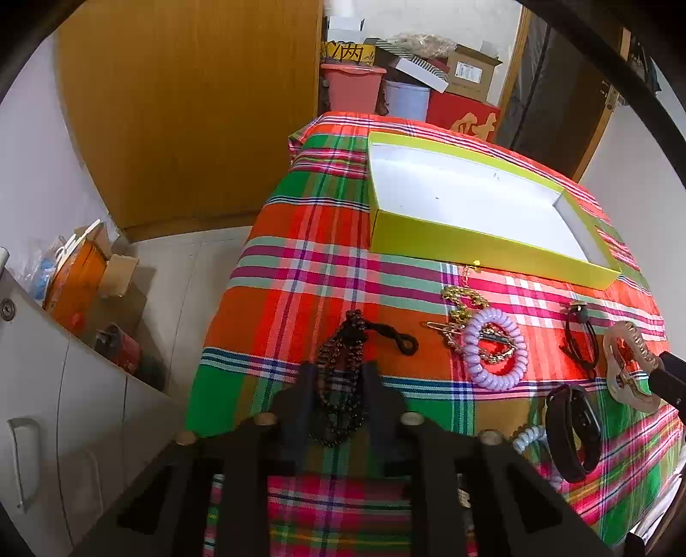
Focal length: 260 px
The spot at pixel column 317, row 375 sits 4.3 inches from the camera.
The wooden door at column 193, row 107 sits 18.5 inches from the camera.
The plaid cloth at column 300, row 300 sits 5.9 inches from the camera.
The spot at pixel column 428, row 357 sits 5.4 inches from the camera.
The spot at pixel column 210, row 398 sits 4.5 inches from the camera.
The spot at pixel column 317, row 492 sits 3.8 inches from the camera.
